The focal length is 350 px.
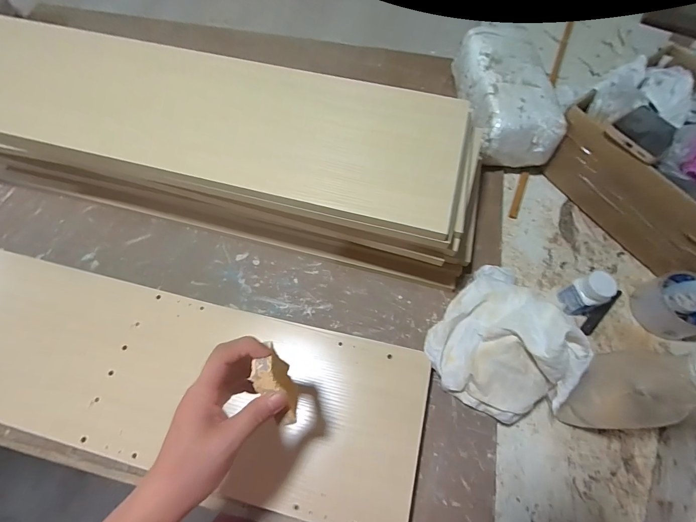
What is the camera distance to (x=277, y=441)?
400 mm

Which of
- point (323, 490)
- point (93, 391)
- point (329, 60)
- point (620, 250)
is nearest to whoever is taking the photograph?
point (323, 490)

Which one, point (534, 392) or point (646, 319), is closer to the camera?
point (534, 392)

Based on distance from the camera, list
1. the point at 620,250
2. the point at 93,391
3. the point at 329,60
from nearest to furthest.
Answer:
the point at 93,391 → the point at 620,250 → the point at 329,60

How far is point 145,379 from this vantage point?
435 mm

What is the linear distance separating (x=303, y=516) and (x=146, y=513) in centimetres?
18.7

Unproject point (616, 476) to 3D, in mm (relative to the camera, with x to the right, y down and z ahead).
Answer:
(328, 263, 425)

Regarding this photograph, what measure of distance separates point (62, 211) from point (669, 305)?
0.924 metres

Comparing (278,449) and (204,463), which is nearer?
(204,463)

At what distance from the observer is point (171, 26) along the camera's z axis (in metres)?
0.790

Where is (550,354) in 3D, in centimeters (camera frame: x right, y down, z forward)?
(21.2, 9.8, 36.3)

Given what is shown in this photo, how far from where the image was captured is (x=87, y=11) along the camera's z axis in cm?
85.4

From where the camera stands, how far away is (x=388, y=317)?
19.39 inches

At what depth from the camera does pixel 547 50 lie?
2.522 ft

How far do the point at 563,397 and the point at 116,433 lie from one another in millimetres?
515

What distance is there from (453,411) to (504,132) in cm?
40.6

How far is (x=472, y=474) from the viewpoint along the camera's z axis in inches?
16.10

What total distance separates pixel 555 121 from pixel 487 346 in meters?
0.363

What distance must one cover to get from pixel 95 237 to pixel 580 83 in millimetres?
960

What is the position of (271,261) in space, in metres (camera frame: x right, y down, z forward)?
(-0.116, 0.001, 0.530)

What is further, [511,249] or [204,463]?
[511,249]

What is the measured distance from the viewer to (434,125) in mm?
466

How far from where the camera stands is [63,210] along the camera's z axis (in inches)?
22.65
